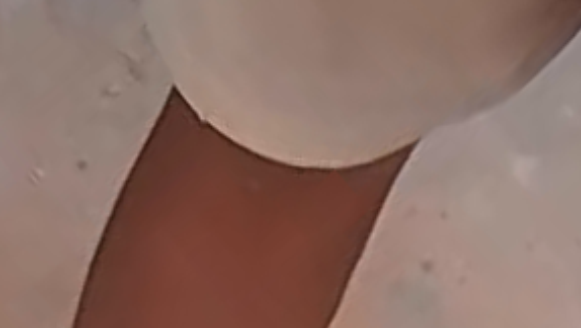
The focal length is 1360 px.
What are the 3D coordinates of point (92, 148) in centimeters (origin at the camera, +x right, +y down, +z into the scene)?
(-22.4, -1.7, 153.0)

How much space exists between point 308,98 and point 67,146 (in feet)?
3.876

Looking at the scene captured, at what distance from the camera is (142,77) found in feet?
5.164

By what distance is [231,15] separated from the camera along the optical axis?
37.9 cm

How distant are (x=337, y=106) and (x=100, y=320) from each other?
14.4cm

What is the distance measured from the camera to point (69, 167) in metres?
1.521

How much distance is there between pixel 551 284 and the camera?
1.542 metres

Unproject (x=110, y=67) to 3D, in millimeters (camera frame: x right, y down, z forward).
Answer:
(-212, -113, 1593)

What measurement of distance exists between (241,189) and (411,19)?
13.5cm

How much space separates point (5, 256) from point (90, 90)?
0.740ft

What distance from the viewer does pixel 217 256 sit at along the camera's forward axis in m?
0.463

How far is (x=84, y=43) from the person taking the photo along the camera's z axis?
5.296ft

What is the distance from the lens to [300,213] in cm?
46.8

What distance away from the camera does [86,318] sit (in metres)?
0.482

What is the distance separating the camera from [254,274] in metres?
0.469

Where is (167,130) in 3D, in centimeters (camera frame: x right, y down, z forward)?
(-4.2, -1.1, 46.5)
